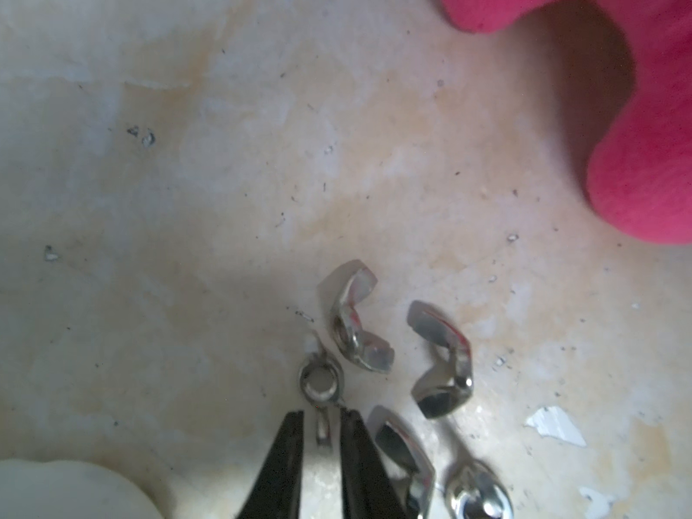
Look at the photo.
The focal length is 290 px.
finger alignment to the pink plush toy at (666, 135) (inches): right by 2.9, up by 3.2
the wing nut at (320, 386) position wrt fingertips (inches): left by 0.1, up by 0.2, forward by 0.3
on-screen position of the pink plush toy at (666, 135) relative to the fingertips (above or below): above
